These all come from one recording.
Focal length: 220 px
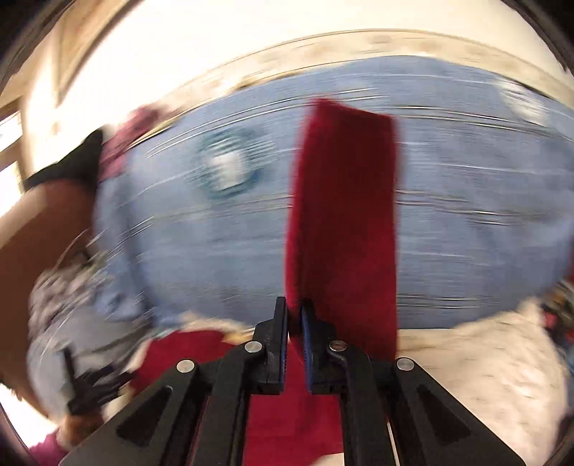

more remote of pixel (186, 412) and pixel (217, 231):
Pixel (217, 231).
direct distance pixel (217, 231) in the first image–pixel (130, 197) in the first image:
0.29 m.
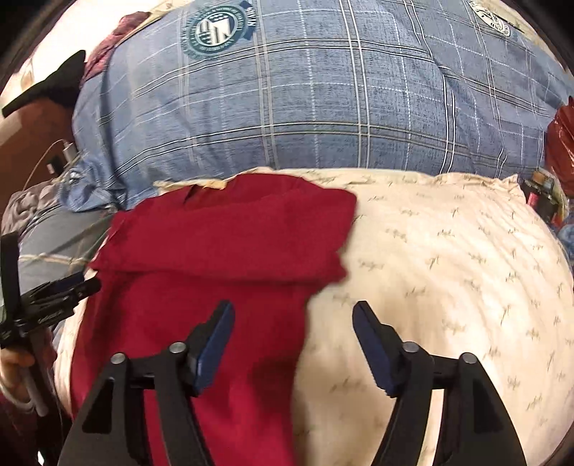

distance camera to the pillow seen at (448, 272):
0.19 m.
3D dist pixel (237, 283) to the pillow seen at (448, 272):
0.22 m.
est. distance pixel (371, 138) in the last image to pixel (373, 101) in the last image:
0.06 m.
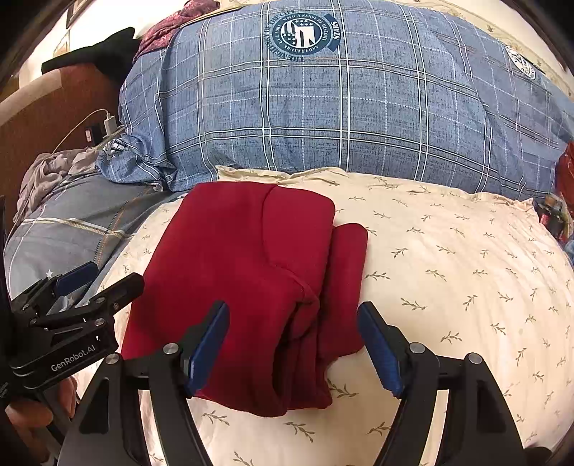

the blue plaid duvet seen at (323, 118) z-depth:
0.36 m.
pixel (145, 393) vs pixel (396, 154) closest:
Pixel (145, 393).
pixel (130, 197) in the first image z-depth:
0.43 m.
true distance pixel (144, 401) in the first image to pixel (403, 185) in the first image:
0.33 m.
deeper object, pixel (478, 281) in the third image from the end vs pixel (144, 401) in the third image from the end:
Pixel (478, 281) in the third image from the end.
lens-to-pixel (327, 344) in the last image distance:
0.16 m.
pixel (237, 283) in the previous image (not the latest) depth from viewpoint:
0.21 m.
